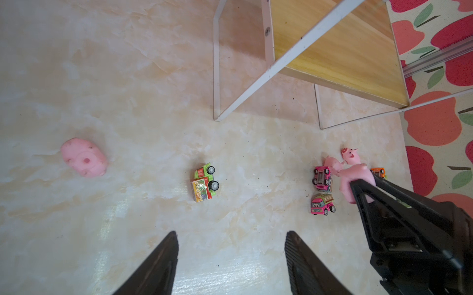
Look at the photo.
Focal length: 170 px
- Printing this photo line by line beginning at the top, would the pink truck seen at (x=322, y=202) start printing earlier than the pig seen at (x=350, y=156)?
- no
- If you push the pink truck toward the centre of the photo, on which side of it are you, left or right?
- right
